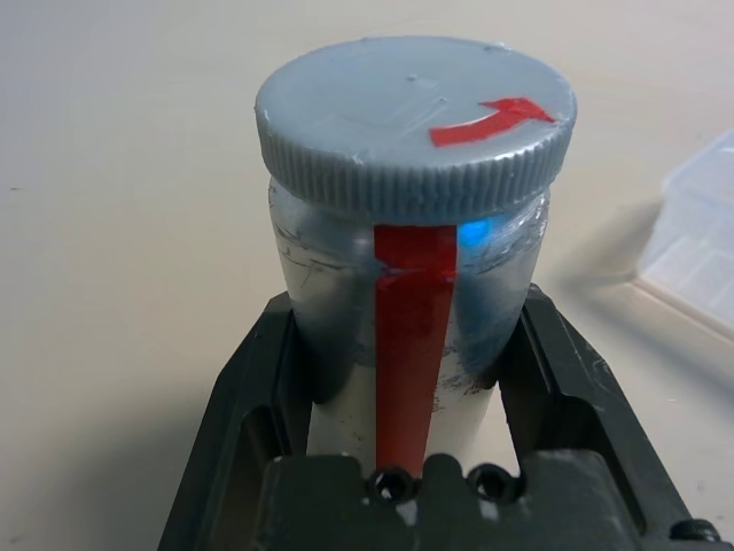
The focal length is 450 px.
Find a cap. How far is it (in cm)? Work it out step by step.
Position in the image: (401, 129)
Edges: (258, 130), (570, 130)
Size in the image = 570 − 258 = 312 px
Real size ≈ 4.7 cm
Depth = focal length × real size / size in the image = 450 × 4.7 / 312 = 6.8 cm
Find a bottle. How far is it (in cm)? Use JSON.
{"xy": [414, 149], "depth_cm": 6.1}
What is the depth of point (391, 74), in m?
0.078
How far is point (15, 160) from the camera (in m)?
0.249
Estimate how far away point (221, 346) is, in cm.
16.7
